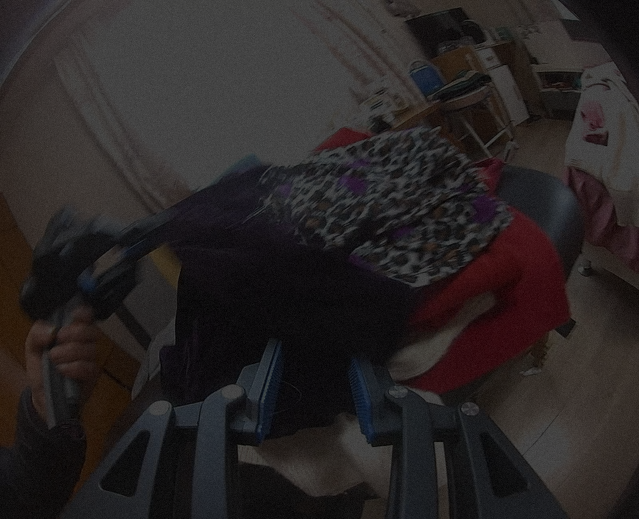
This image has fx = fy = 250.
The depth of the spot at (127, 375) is one hundred twenty-eight centimetres.
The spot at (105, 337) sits one hundred thirty-one centimetres from the camera.
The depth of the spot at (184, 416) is six centimetres.
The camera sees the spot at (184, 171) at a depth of one hundred seven centimetres.
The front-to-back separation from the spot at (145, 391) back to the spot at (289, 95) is forty-six centimetres.
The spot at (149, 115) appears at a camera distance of ninety centimetres.
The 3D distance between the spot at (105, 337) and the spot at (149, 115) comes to one hundred fifty-three centimetres.
